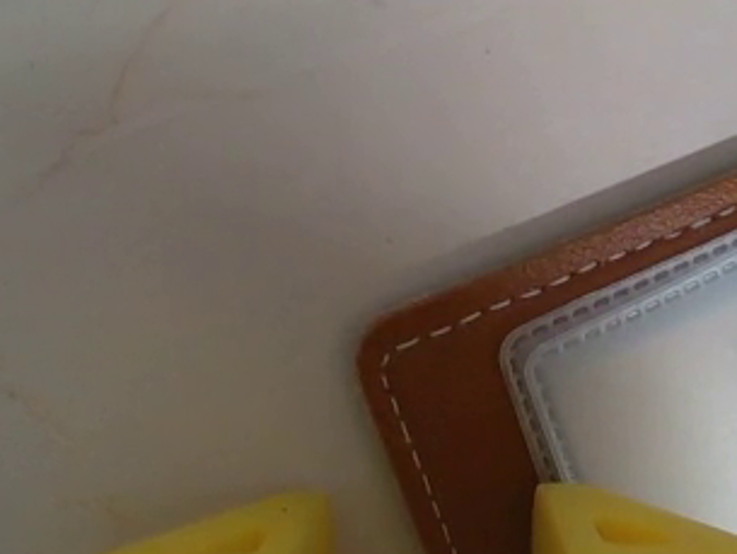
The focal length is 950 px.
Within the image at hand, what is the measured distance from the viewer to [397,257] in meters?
0.09

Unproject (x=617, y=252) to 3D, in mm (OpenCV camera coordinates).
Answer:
(24, -2, 91)

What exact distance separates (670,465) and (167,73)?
63mm

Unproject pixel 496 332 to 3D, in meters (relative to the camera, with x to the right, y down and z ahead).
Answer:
(0.012, 0.005, 0.090)

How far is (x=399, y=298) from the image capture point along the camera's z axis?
0.09 m

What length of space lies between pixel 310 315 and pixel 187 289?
11 mm

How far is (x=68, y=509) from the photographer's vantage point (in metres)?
0.09

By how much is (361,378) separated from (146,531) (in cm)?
2.4

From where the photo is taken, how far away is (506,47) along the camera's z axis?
0.09m

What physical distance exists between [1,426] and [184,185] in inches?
1.05

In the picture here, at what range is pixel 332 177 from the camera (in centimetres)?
8.5

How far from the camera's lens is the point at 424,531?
0.311ft

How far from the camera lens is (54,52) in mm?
78

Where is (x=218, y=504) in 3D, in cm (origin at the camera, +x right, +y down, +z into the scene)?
(-1.4, 2.1, 9.2)

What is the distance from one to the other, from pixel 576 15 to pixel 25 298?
5.5cm

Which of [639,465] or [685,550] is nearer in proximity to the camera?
[685,550]

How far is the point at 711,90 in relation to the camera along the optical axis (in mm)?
90

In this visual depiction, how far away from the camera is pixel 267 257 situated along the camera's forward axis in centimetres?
8.6

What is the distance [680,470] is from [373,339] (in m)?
0.04
